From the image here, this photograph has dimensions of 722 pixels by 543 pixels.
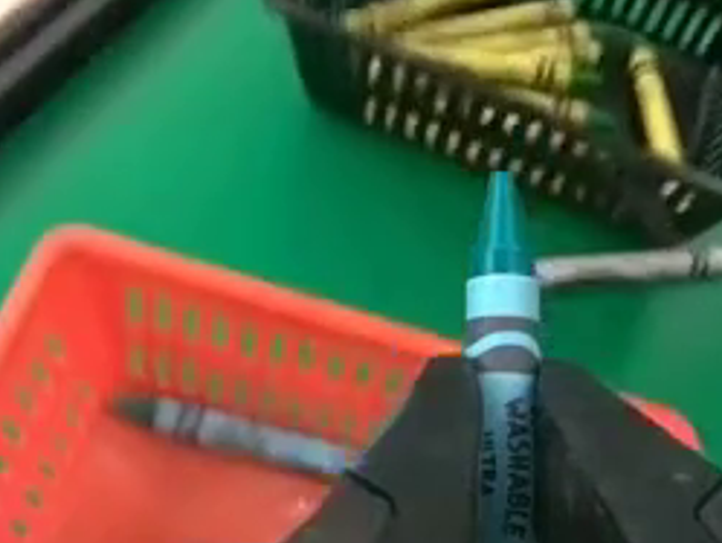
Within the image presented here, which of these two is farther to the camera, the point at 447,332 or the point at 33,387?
the point at 447,332

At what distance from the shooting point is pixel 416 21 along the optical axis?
12.52 inches

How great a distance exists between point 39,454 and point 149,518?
0.111ft

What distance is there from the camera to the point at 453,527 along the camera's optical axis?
0.221 feet

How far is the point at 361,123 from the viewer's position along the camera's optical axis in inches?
12.08

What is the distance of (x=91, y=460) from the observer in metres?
0.239

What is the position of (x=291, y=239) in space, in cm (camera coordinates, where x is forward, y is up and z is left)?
(28.4, 1.0, 2.0)

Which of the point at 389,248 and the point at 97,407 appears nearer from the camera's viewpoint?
the point at 97,407

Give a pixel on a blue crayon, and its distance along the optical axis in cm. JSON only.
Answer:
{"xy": [497, 300], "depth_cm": 10.7}

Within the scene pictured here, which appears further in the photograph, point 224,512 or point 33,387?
point 224,512

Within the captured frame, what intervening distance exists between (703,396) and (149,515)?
0.530ft

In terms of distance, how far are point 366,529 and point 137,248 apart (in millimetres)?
154

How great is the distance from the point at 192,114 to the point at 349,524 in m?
0.248

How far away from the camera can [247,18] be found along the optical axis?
32.2cm

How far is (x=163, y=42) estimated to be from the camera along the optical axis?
0.313 m

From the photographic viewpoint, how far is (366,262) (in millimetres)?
284

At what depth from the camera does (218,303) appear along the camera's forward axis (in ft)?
0.704

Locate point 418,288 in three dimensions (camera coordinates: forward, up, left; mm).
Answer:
(282, -5, -18)
